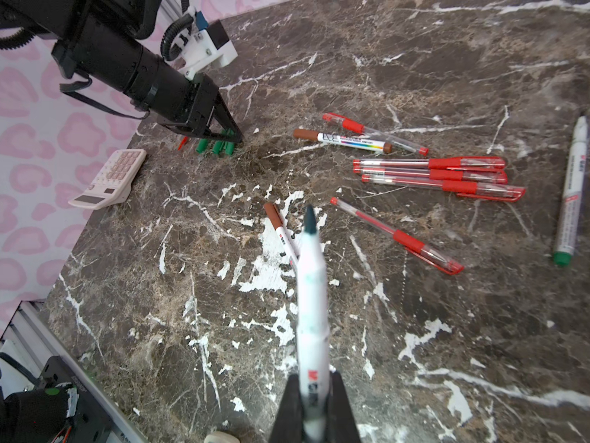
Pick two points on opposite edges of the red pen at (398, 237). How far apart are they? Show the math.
Real span ≈ 14.6 cm
Opposite edges: (330, 200), (460, 271)
Span in pixels = sqrt((460 - 330)^2 + (271 - 200)^2) = 148 px
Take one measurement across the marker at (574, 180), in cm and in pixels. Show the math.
Real span ≈ 13.1 cm
Opposite edges: (561, 266), (584, 116)
Span in pixels = sqrt((584 - 561)^2 + (266 - 116)^2) = 152 px
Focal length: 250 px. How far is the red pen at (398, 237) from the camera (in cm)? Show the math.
Depth = focal length * real span / span in pixels = 250 * 14.6 / 148 = 24.7 cm
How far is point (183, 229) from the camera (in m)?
0.40
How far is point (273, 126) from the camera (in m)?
0.40
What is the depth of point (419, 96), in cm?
30.4
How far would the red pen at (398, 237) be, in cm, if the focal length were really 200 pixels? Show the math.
Depth = focal length * real span / span in pixels = 200 * 14.6 / 148 = 19.7 cm
